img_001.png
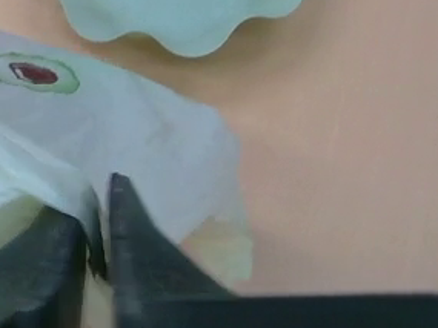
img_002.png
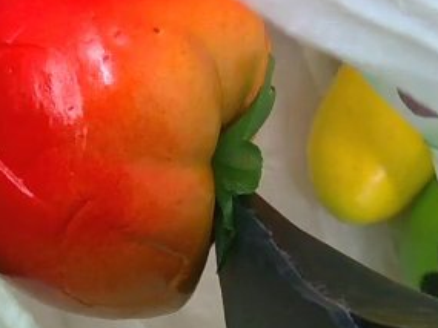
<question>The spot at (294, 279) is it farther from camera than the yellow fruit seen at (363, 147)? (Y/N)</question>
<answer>N</answer>
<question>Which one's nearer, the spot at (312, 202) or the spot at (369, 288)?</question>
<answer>the spot at (369, 288)</answer>
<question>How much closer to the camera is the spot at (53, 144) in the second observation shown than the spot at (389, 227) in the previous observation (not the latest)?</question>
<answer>32.4 centimeters</answer>
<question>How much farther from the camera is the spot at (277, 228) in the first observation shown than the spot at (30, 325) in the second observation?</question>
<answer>14.3 centimeters</answer>
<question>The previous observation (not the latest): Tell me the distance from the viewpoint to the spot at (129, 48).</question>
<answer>~48.1 centimeters</answer>
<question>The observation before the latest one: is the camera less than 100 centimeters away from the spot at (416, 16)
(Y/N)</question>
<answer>Y</answer>
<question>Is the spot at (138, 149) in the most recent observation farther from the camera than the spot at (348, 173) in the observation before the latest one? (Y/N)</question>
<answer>N</answer>
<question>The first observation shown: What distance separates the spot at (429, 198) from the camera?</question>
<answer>~43.6 centimeters</answer>
